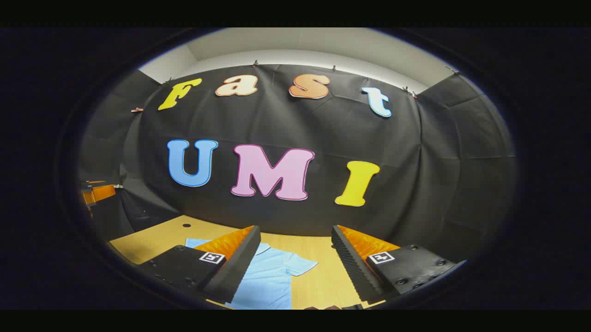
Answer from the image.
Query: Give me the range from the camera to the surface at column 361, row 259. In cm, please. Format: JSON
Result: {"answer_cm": 7.0}
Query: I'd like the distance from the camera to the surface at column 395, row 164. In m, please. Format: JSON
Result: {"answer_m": 0.624}
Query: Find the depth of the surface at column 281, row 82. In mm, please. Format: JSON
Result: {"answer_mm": 502}
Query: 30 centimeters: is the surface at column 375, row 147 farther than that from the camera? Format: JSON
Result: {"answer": true}
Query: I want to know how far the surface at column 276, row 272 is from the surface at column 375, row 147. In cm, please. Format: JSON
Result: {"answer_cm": 78.8}
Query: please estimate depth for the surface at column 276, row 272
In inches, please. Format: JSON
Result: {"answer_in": 16.8}
